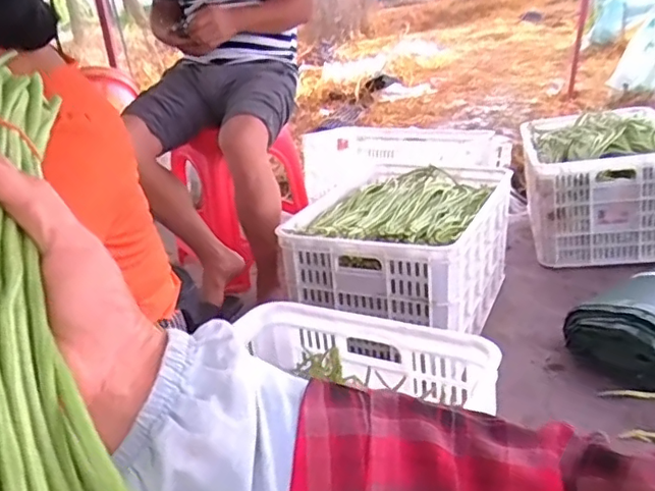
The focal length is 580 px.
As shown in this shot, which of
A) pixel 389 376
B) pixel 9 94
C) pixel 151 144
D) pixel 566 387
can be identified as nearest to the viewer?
pixel 9 94

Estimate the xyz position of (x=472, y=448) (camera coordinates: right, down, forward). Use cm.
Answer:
(6.7, 9.3, 26.6)

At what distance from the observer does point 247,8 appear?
147.8 cm

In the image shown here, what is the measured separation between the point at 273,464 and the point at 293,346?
29.38 inches

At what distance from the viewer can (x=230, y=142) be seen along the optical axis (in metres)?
1.37

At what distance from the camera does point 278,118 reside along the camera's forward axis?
146.7 centimetres

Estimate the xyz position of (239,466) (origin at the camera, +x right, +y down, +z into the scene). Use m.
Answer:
(-0.037, 0.092, 0.241)

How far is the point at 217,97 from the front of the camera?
1531mm

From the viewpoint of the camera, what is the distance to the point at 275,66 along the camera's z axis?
1564mm

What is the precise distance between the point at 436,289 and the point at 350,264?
18.4 cm

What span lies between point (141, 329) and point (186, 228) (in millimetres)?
1267

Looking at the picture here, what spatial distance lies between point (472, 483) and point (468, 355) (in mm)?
588

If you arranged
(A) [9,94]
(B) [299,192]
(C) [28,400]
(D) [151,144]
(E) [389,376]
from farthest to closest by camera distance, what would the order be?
(B) [299,192] > (D) [151,144] > (E) [389,376] > (A) [9,94] > (C) [28,400]

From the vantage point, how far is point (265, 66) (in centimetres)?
154.6

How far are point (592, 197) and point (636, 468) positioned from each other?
1510 millimetres

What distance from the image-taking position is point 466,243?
1.19 m

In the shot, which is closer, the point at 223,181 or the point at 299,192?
the point at 223,181

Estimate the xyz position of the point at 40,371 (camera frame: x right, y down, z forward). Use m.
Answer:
(-0.116, 0.051, 0.232)

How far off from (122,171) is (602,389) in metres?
1.03

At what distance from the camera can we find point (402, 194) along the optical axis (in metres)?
1.50

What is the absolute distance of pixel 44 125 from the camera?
320mm

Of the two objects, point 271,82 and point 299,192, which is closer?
point 271,82

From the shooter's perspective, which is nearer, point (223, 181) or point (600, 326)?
point (600, 326)
